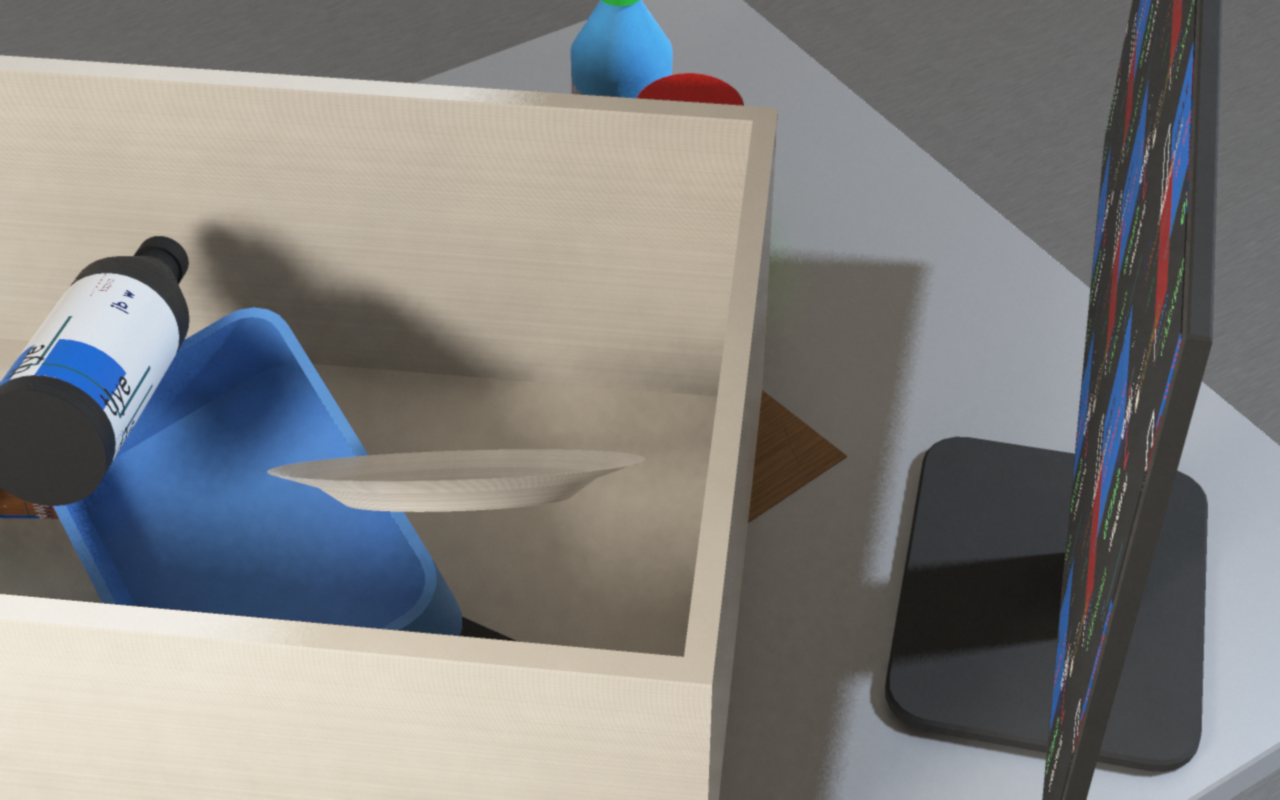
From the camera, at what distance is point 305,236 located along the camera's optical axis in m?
1.20

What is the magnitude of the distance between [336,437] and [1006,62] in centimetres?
178.5

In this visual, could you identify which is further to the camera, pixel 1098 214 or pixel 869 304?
pixel 869 304

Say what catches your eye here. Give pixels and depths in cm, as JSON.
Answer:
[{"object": "monitor", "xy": [1122, 479], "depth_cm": 74.7}]

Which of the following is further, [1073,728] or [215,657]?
[215,657]

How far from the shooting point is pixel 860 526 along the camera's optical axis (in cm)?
117.8

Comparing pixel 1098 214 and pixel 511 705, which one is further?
pixel 1098 214

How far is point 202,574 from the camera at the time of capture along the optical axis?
3.632ft

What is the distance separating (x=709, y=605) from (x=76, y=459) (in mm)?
334

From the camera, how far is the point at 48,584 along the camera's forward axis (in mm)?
1145

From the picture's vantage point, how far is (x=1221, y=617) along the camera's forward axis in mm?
1128

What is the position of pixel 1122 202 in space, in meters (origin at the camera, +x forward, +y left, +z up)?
(0.987, -0.240, 0.098)

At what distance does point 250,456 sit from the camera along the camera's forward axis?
1.14 meters

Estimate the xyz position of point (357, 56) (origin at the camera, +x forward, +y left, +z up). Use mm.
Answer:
(2732, 389, 473)

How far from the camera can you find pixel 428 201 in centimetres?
116.6

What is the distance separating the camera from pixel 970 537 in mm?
1159

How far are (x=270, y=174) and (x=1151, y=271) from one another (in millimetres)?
585

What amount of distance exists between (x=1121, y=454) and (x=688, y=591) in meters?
0.41
